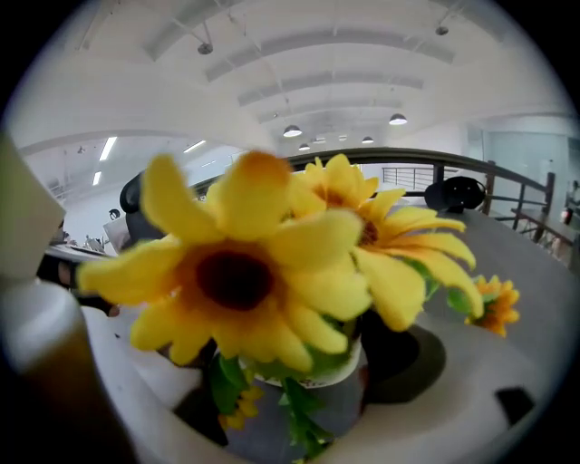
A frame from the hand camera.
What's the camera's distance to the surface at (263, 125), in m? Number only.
4.48

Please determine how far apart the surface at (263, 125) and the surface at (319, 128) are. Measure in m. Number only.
2.29

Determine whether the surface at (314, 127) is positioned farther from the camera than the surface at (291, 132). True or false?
True.

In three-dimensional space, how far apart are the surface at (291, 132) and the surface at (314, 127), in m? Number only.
2.30

